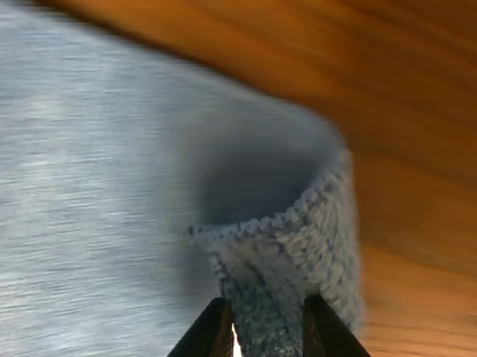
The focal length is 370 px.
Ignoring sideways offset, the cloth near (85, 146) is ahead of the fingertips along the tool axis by 1.7 centimetres.
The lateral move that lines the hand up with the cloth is 4.5 centimetres left.
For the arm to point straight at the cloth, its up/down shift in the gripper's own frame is 4.2 centimetres up.
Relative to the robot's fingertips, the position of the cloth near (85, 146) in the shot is higher.
